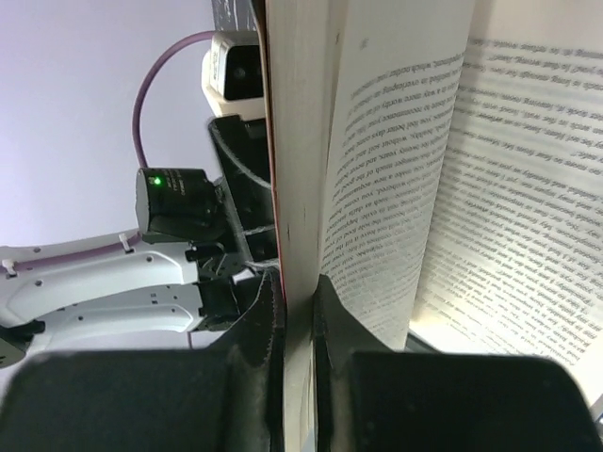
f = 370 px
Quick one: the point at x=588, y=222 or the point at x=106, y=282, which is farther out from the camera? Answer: The point at x=106, y=282 is deeper.
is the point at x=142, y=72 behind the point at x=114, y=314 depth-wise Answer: yes
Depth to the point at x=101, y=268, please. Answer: Approximately 0.353 metres.
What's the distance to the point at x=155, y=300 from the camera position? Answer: The depth is 0.468 metres.
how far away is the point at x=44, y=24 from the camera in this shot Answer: About 0.660 metres.
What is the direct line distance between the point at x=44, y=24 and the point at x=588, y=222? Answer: ~0.859 metres
